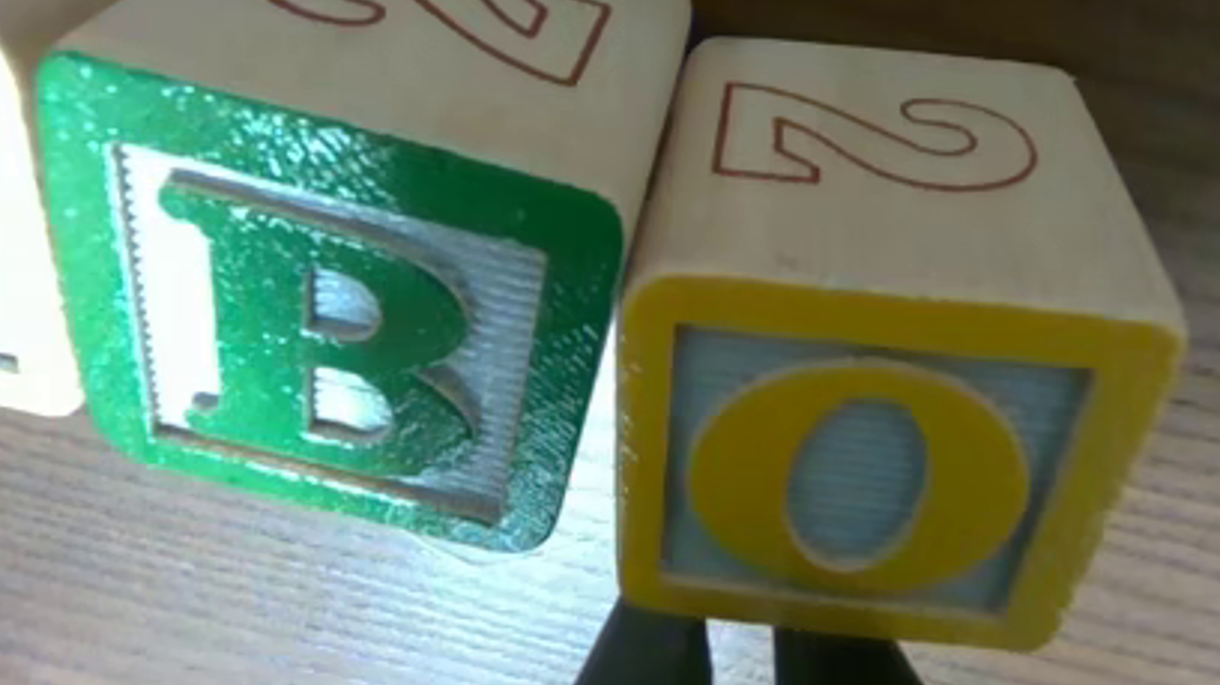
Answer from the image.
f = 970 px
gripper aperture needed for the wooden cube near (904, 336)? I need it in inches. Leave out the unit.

1

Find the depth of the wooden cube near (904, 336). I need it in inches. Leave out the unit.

2

